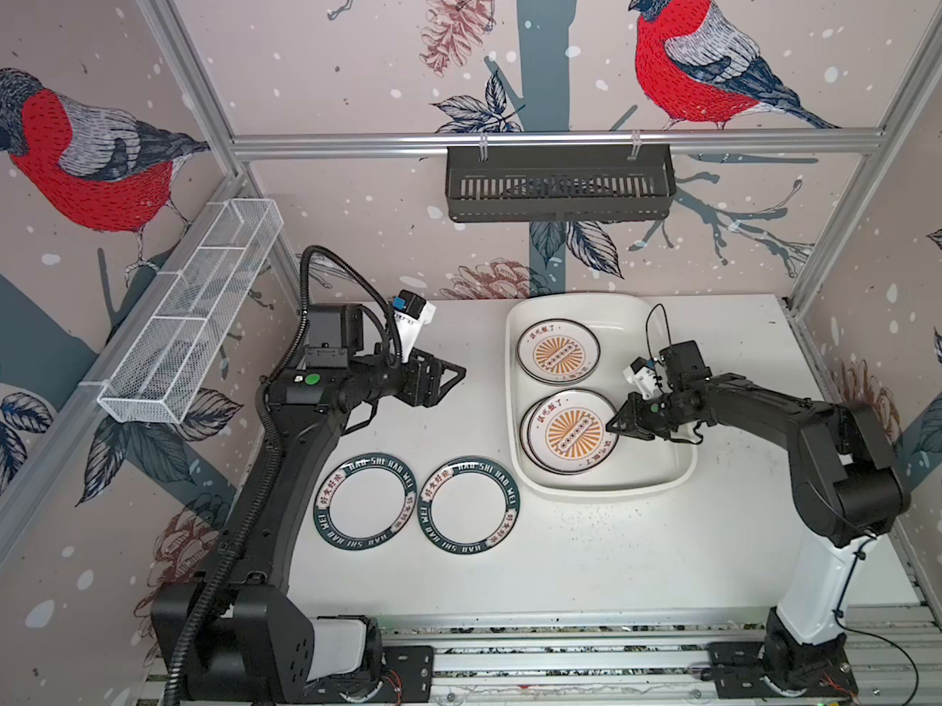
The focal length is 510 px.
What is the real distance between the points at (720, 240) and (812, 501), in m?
0.749
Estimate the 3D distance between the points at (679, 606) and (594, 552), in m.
0.152
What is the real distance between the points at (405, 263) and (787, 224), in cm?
83.8
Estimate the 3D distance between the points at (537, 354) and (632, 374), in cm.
24.5
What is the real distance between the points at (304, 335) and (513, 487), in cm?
48.0
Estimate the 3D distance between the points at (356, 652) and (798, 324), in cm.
116.3
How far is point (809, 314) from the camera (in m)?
1.253
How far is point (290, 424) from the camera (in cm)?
51.2
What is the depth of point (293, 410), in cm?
52.6
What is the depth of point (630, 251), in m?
1.177
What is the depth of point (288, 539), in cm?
50.6
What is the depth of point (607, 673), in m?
0.760
